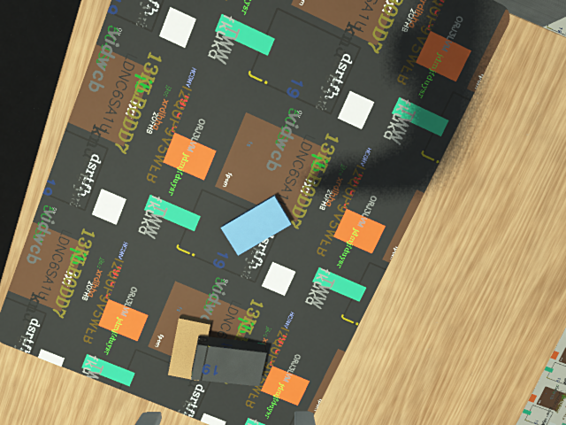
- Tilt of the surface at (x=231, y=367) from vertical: 81°
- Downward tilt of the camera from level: 81°
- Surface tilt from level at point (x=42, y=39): 90°
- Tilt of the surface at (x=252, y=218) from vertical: 90°
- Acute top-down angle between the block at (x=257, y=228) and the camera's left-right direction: 31°
